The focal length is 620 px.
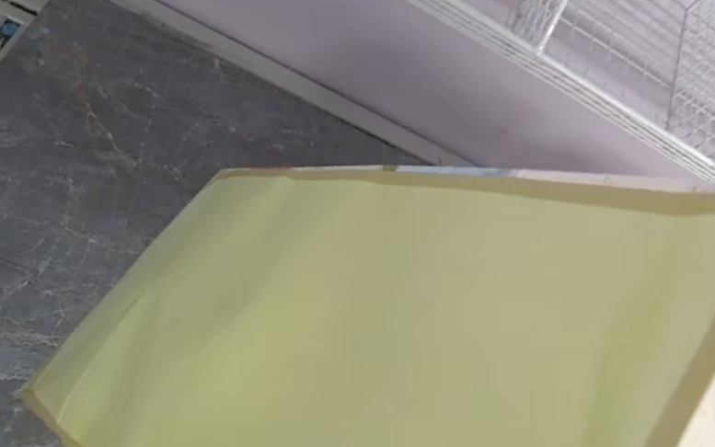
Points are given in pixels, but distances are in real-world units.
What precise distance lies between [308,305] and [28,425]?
32.7 centimetres

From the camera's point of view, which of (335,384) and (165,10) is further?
(165,10)

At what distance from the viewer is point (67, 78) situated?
55.0 cm

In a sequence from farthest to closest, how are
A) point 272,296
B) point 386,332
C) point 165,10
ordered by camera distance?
point 165,10, point 272,296, point 386,332

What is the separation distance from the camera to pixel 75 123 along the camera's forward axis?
538 mm

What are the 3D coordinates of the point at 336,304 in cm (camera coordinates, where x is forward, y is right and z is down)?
(18.4, -0.4, 2.1)

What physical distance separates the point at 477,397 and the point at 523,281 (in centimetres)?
2.5

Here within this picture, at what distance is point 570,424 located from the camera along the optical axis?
0.101 metres

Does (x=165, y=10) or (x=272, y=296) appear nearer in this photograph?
(x=272, y=296)

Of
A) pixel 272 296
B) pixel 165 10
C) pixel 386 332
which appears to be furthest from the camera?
pixel 165 10

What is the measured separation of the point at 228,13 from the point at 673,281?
54.0 centimetres

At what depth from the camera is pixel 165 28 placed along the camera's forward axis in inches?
23.26

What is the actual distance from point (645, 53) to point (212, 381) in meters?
0.389

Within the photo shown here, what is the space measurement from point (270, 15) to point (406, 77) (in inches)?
4.55

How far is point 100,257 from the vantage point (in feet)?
1.655

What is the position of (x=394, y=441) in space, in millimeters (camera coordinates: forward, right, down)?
(132, 8, 42)

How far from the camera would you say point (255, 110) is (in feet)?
1.889

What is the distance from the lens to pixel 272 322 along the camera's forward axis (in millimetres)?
207

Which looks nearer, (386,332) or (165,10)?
(386,332)

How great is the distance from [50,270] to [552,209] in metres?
0.427

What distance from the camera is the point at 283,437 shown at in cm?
16.4

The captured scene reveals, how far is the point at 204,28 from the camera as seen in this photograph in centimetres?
60.2

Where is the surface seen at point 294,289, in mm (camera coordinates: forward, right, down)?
(209, -17, 19)
